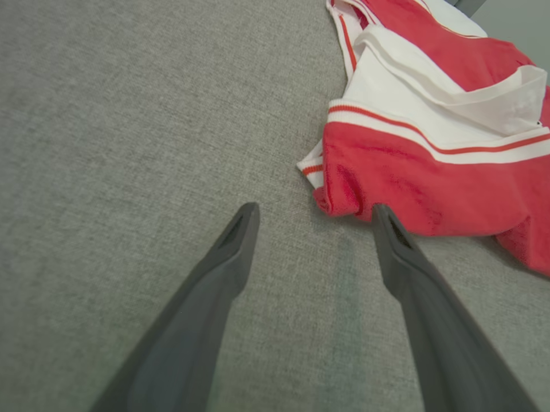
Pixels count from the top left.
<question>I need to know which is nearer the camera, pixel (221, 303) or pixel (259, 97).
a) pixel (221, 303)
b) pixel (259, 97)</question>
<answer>a</answer>
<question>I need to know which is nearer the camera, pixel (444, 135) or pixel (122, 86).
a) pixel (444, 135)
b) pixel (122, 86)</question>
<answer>b</answer>
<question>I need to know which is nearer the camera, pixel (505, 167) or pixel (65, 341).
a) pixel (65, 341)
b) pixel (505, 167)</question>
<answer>a</answer>
